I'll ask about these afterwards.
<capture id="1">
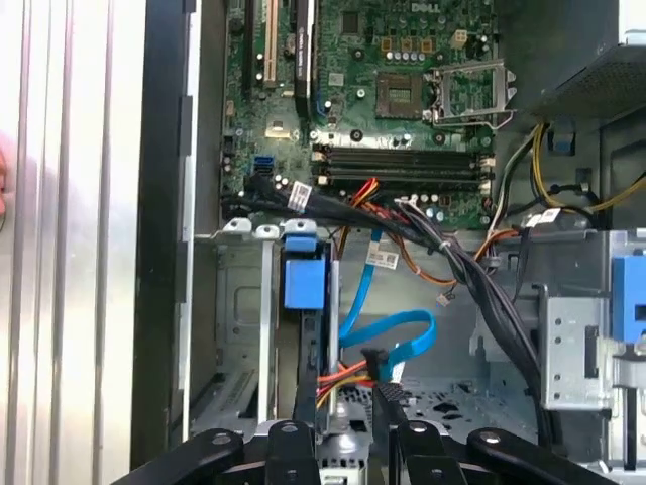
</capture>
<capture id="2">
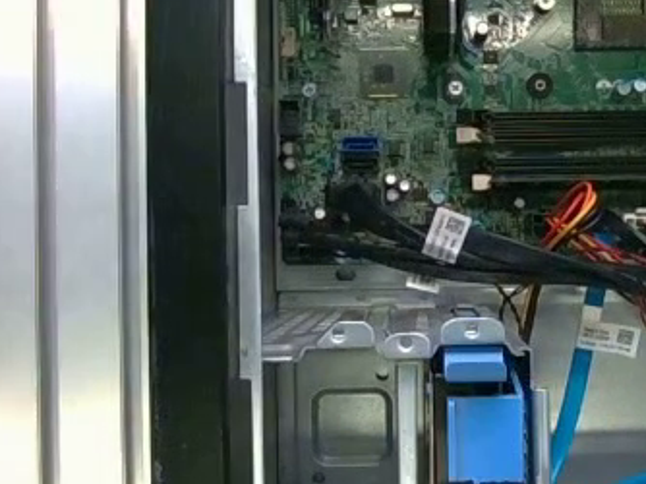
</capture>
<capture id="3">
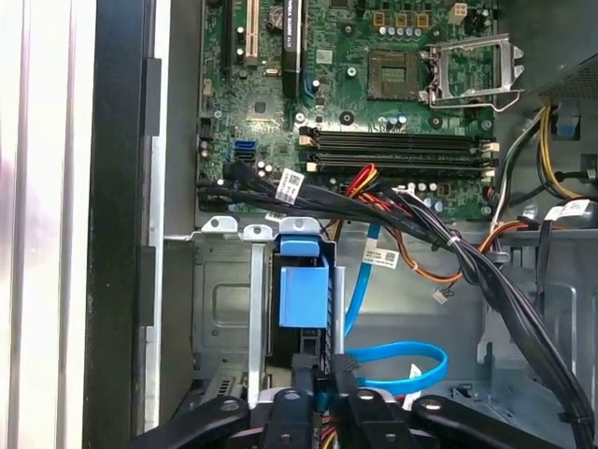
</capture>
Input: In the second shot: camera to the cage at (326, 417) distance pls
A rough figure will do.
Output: 37 centimetres from the camera.
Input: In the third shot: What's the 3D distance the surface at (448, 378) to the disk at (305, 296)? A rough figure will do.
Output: Looks like 23 centimetres.
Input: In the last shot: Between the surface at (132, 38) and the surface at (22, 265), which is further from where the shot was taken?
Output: The surface at (22, 265), it's more distant.
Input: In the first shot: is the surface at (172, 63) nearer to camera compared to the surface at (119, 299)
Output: yes
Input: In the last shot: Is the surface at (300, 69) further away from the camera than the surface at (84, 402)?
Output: yes
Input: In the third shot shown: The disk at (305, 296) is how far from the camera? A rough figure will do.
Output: Roughly 16 centimetres.
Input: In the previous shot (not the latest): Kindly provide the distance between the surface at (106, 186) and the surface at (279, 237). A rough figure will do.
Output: I get 9 centimetres.
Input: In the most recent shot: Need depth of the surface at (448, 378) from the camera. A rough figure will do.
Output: Depth: 32 centimetres.
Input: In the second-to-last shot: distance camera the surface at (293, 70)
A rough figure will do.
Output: 35 centimetres from the camera.
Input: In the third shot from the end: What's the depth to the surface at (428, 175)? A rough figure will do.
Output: Close to 35 centimetres.
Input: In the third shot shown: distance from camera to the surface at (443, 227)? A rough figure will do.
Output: Around 24 centimetres.
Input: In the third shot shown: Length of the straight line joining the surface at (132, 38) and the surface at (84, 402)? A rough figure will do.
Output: About 14 centimetres.
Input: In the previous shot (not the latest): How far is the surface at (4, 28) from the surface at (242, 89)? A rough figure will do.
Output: Around 24 centimetres.
